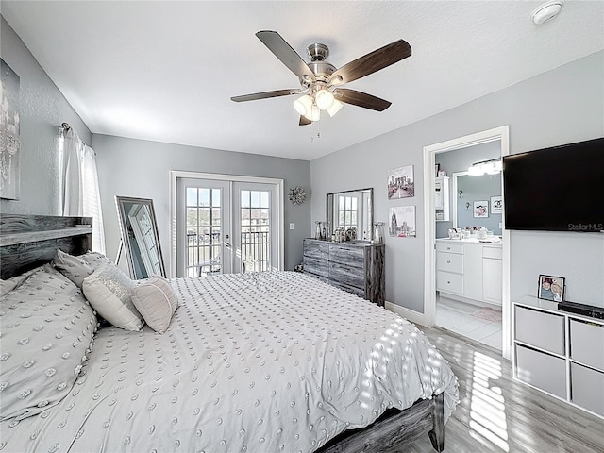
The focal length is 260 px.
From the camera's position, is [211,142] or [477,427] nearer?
[477,427]

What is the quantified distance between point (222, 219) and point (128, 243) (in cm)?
152

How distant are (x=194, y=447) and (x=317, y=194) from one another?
4.65 m

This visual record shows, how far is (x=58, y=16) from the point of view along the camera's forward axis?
1615mm

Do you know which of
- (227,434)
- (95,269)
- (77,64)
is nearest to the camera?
(227,434)

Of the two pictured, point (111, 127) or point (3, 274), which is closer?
point (3, 274)

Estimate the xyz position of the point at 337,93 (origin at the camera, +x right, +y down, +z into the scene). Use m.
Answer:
(0.26, -0.97, 1.92)

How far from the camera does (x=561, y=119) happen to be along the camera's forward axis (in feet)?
7.11

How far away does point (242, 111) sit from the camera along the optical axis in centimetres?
296

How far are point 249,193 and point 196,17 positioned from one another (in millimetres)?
3333

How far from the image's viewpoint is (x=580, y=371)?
6.13 ft

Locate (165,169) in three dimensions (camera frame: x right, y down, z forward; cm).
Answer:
(-215, -90, 414)

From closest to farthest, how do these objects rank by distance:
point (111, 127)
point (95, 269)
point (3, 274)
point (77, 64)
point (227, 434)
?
point (227, 434) → point (3, 274) → point (95, 269) → point (77, 64) → point (111, 127)

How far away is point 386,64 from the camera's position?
5.12 ft

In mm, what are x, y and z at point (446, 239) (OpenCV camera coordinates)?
(2486, 219, 4512)

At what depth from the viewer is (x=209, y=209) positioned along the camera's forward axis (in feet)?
14.8

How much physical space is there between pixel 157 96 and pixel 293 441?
299cm

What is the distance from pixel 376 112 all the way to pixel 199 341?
9.45 ft

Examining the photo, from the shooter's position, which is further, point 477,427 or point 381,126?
point 381,126

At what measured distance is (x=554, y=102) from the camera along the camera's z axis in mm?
2193

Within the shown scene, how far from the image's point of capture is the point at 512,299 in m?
2.44

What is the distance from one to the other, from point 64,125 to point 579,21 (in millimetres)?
4030

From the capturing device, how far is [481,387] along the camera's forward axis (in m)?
2.15
